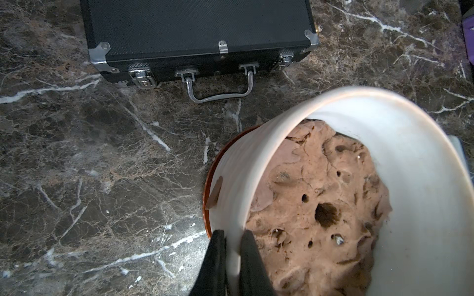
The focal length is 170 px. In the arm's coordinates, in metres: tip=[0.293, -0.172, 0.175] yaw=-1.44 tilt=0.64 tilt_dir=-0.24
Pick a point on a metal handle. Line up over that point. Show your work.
Metal handle: at (236, 95)
Where the gripper would land: (233, 237)
Error right in the picture ≈ 0.046 m
Error up in the picture ≈ 0.144 m
Picture right, in the arm's axes = (cos(yaw), sin(yaw)) = (cos(-1.44), sin(-1.44)) = (0.130, -0.991)
Picture up, in the arm's axes = (-sin(yaw), cos(yaw)) = (0.991, 0.130)
Move = error right × picture right + error up × picture up = 0.046 × (0.130, -0.991) + 0.144 × (0.991, 0.130) = (0.149, -0.027) m
Goal = tip + move = (0.293, -0.172) + (0.149, -0.027) = (0.442, -0.199) m
Length of the move = √(0.149² + (-0.027)²) = 0.151 m
Lined up to begin with (within 0.02 m)? 0.151 ≥ 0.02, so no
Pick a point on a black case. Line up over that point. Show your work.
Black case: at (165, 40)
Where the gripper would land: (233, 237)
Error right in the picture ≈ -0.055 m
Error up in the picture ≈ 0.179 m
Picture right, in the arm's axes = (cos(yaw), sin(yaw)) = (cos(-1.44), sin(-1.44)) = (0.130, -0.991)
Picture up, in the arm's axes = (-sin(yaw), cos(yaw)) = (0.991, 0.130)
Move = error right × picture right + error up × picture up = -0.055 × (0.130, -0.991) + 0.179 × (0.991, 0.130) = (0.170, 0.078) m
Goal = tip + move = (0.293, -0.172) + (0.170, 0.078) = (0.463, -0.094) m
Length of the move = √(0.170² + 0.078²) = 0.187 m
Lined up to begin with (within 0.02 m)? 0.187 ≥ 0.02, so no
